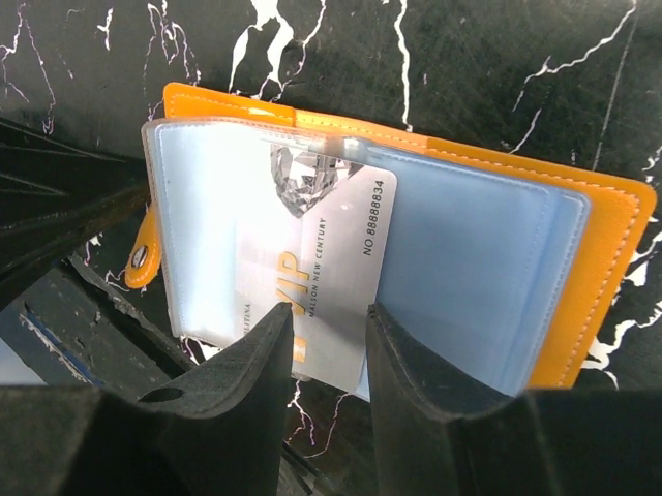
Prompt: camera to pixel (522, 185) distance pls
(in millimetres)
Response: 115 millimetres

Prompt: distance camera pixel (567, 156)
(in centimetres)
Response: 11.5 centimetres

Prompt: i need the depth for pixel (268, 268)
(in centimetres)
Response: 15.8 centimetres

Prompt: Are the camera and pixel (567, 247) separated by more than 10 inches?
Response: no

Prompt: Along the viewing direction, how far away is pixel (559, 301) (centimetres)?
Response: 12.2 centimetres

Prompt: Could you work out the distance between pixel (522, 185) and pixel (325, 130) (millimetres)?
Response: 61 millimetres

